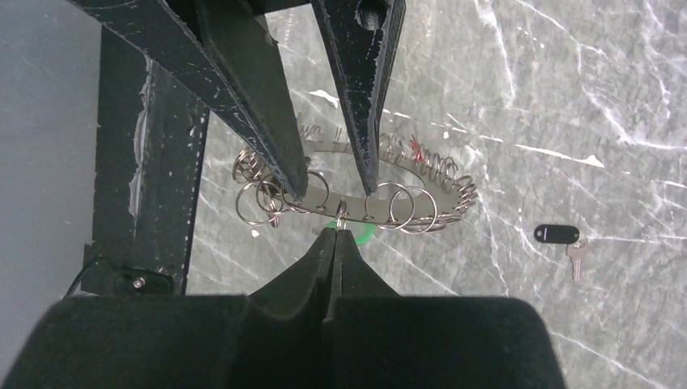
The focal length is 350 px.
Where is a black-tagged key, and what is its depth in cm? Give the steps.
Location: (556, 234)
Edge pixels: (534, 232), (579, 235)
Size in pixels = √((579 − 534)² + (235 − 232)²) = 45 px
Actual size ≈ 5.0 cm
Distance from the camera = focal length × actual size / size in pixels = 350 × 5.0 / 45 = 38.9 cm
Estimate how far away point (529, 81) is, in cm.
36.2
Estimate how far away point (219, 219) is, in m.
0.413
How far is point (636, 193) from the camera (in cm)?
38.6
